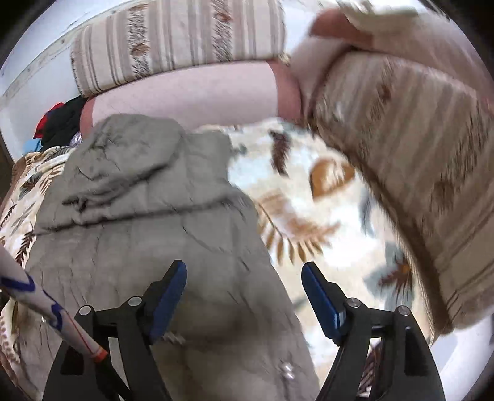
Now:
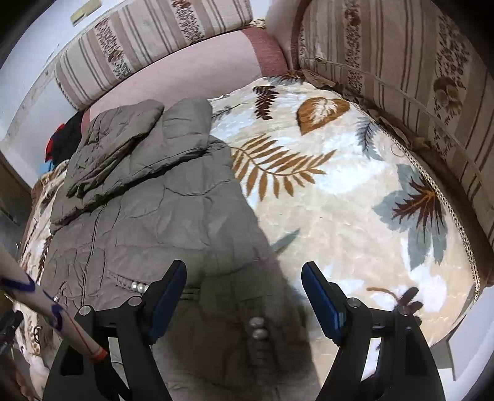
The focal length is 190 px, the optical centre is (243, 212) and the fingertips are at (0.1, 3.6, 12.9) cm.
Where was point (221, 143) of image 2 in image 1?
[247, 199]
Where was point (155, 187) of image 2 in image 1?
[174, 227]
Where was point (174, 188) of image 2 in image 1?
[197, 236]
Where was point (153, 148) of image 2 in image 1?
[176, 185]
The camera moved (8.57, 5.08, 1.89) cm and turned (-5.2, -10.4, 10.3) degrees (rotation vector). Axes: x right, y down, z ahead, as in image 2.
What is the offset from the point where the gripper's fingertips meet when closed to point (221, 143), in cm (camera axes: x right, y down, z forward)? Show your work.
Match in image 1: (247, 199)
Lens distortion: small
With the camera's turn undone = (247, 199) rotated by (5.2, 10.4, -10.3) degrees = (278, 177)
Shift in x = 278 - 221 = 57 px
Pixels from centre = 278 - 243 = 35 px
Depth = (focal length * move right - pixels from centre * move ahead) / shift = (190 * 8.57 - 35 * 1.89) / 57 = (1628.3 - 66.15) / 57 = 1562.15 / 57 = 27.4 cm
Right of the camera ~ -3.3 cm
Down from the camera ~ -10.5 cm
Offset = (right, down, depth) - fingertips = (-3.3, -10.5, 27.4) - (0.1, 3.6, 12.9) = (-3.4, -14.1, 14.5) cm
Between the fingers? no
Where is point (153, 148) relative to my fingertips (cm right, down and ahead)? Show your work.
Match in image 1: (176, 185)
Lens distortion: too large to triangulate
Depth ~ 27.4 cm
Right of the camera ~ -14.8 cm
Down from the camera ~ -10.6 cm
Offset = (right, down, depth) - fingertips = (-14.8, -10.6, 27.4) - (0.1, 3.6, 12.9) = (-14.9, -14.2, 14.5) cm
Between the fingers? no
